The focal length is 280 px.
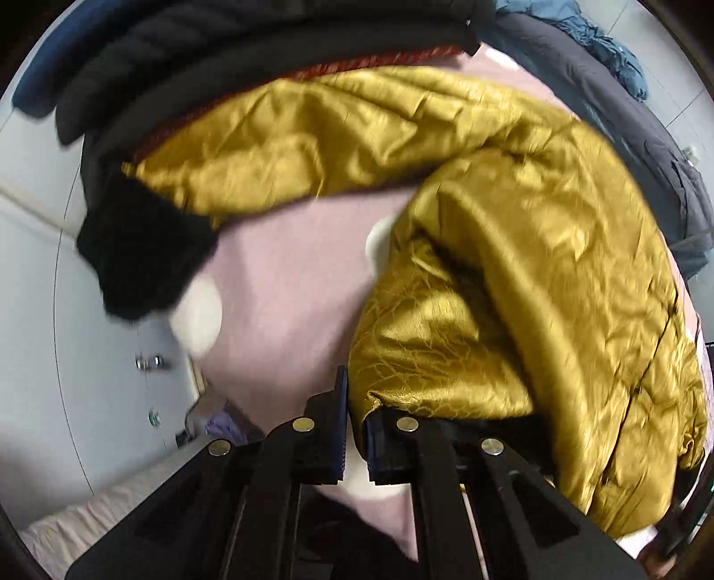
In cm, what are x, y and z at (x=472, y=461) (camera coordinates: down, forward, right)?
(4.7, 6.4, 3.4)

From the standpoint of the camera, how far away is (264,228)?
21.9cm

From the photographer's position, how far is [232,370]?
0.203m

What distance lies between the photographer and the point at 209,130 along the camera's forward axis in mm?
169

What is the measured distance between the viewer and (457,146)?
182 mm

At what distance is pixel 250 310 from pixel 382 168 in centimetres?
15.3

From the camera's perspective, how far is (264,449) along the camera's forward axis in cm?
6.4

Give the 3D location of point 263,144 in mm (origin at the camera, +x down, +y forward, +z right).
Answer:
(-124, 182, -73)

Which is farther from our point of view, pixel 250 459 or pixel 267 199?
pixel 267 199

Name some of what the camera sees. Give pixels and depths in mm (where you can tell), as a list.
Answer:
- shiny golden-yellow jacket (512, 249)
- dark grey coat (625, 120)
- black cuff (143, 249): 156 mm
- blue garment (602, 40)

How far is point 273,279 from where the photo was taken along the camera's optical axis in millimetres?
213

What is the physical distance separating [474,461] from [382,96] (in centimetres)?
23.0

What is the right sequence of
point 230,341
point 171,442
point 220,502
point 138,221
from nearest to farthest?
point 220,502, point 138,221, point 230,341, point 171,442

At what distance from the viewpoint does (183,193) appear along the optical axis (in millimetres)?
172

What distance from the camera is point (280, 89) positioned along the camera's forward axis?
6.46 inches

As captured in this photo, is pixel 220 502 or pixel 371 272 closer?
pixel 220 502

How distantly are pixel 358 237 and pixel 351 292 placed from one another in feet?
0.167

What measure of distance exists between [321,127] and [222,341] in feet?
0.624
